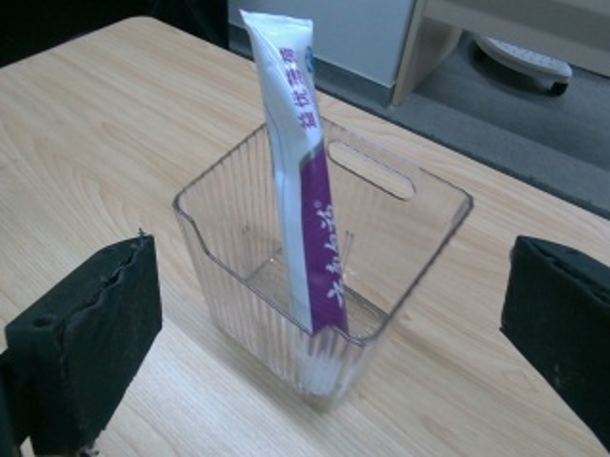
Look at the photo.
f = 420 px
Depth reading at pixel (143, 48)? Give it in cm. about 48.4 cm
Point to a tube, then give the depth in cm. (304, 172), 19.8 cm
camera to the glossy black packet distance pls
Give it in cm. I don't see any glossy black packet in this image.
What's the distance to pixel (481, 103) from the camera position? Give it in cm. about 159.5 cm
